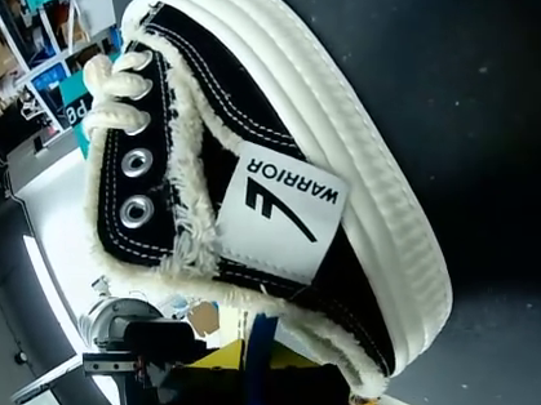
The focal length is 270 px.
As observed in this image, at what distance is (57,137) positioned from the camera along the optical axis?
2.75 m

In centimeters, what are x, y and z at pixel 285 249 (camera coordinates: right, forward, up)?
(0.5, 8.2, -1.4)

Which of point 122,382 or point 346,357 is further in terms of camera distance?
point 122,382

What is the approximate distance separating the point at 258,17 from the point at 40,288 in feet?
12.05

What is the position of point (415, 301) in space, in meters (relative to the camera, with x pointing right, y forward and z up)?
(0.054, 0.085, -0.035)

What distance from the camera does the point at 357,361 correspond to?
8.2cm

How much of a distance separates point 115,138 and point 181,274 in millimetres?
57

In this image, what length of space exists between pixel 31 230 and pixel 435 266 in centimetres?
396.4

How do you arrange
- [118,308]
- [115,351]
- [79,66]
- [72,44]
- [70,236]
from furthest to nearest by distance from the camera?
[70,236] > [79,66] > [72,44] > [118,308] > [115,351]

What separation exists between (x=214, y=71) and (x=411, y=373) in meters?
0.21

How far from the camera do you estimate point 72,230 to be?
2.69 m

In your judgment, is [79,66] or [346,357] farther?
[79,66]

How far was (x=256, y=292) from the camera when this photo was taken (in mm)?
78

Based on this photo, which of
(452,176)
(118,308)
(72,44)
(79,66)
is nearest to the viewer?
(452,176)

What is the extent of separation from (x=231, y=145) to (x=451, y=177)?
74 millimetres

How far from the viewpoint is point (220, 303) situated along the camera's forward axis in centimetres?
7.6

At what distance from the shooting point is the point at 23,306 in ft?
6.69

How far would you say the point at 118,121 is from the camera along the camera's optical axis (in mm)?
87

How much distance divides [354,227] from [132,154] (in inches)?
3.11

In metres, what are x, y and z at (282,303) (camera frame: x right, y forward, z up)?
(0.004, 0.078, -0.031)

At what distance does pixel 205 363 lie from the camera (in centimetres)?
7.6

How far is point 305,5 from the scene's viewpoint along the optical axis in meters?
0.09

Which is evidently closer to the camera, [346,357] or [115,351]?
[346,357]
